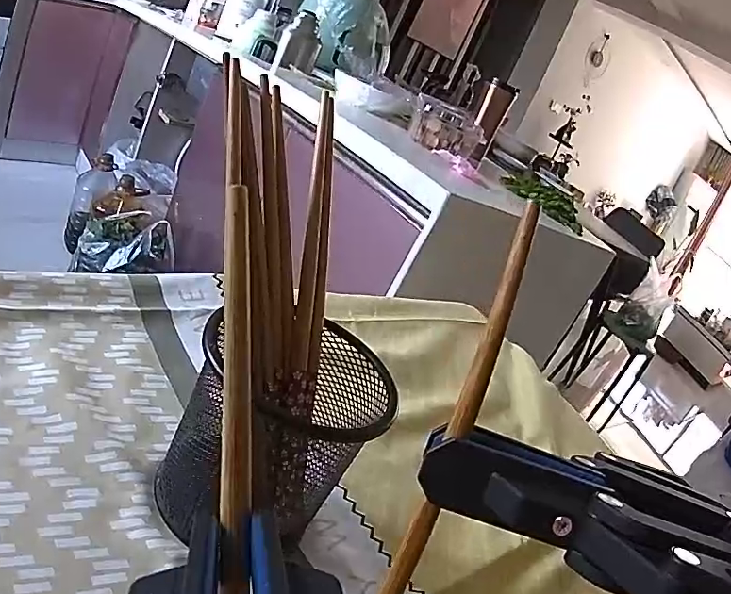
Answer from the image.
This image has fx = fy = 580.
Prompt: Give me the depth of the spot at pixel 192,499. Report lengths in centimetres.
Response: Roughly 24.0 cm

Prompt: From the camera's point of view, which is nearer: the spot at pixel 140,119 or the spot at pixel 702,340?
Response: The spot at pixel 140,119

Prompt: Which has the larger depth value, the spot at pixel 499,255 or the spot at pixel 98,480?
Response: The spot at pixel 499,255

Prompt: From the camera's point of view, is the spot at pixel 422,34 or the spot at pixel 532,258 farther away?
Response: The spot at pixel 422,34

